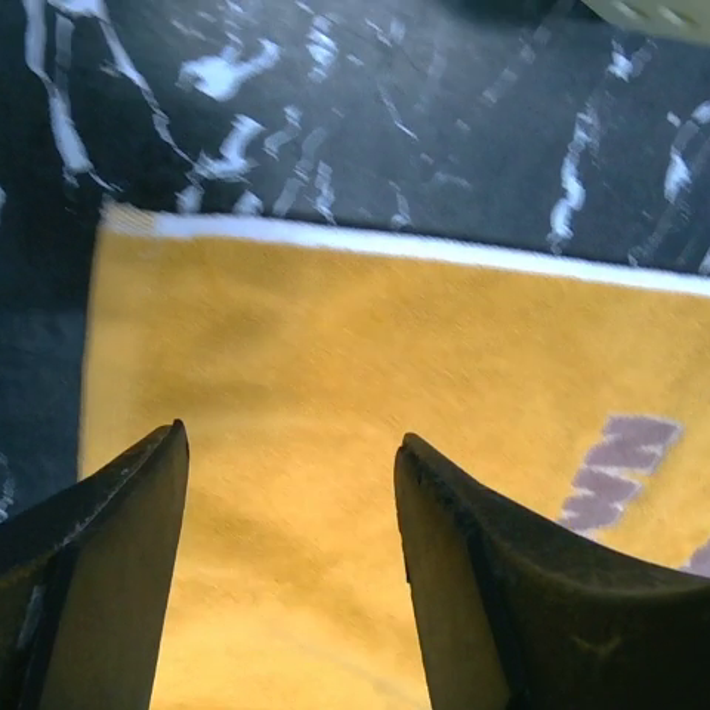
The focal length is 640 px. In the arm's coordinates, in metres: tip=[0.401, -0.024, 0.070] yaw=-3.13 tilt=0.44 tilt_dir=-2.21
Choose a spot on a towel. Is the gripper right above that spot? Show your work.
Towel: at (692, 413)
Spot straight below the gripper: (244, 340)
Offset right in the image ≈ 0.186 m
Offset up in the image ≈ -0.062 m
Image right, in the arm's axes = (cos(yaw), sin(yaw)) = (cos(-3.13), sin(-3.13)) = (-1.000, -0.012)
Image up, in the arm's axes = (-sin(yaw), cos(yaw)) = (0.012, -1.000)
Move = offset right * image right + offset up * image up = 0.186 * (-1.000, -0.012) + (-0.062) * (0.012, -1.000) = (-0.187, 0.060) m
Goal = tip + move = (0.401, -0.024) + (-0.187, 0.060) = (0.214, 0.036) m
Length of the move = sqrt((-0.187)^2 + 0.060^2) = 0.196 m
Lined up (within 0.02 m)? 0.196 >= 0.02, so no
